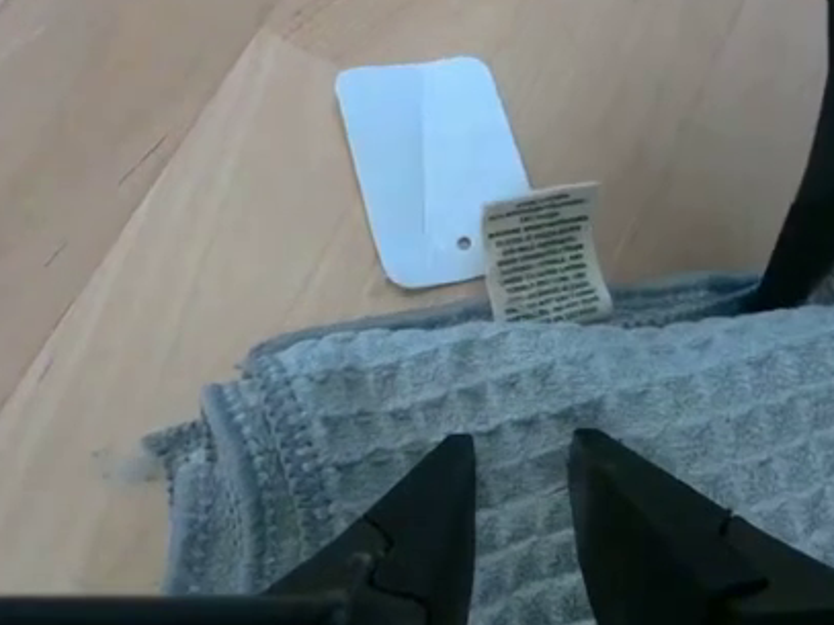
Centring the care label horizontally in the frame: does it need to travel right or left?
left

Is the gripper currently left of the white card tag? Reply YES or NO.
NO

Which vertical direction in the frame moves the gripper away from the white card tag?
down

